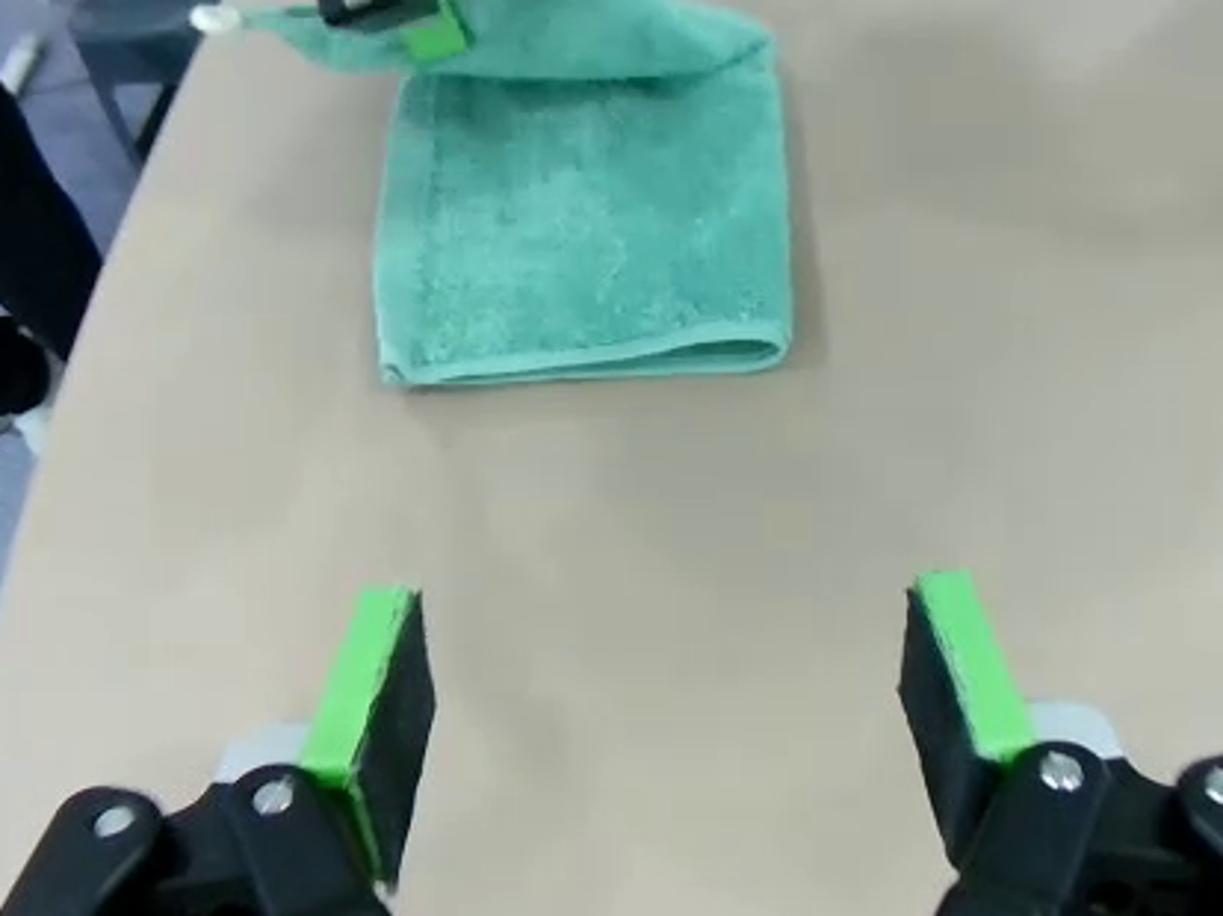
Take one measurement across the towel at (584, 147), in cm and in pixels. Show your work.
True span ≈ 19.2 cm
Endpoints: (376, 239), (774, 65)
Span in pixels = √((774 − 376)² + (239 − 65)²) = 434 px
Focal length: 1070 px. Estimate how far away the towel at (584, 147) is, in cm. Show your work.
Distance = focal length × true span / span in pixels = 1070 × 19.2 / 434 = 47.3 cm
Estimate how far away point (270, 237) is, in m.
0.469
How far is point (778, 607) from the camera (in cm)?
36.7
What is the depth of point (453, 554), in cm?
38.8
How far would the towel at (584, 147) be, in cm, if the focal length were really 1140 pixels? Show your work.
Distance = focal length × true span / span in pixels = 1140 × 19.2 / 434 = 50.4 cm
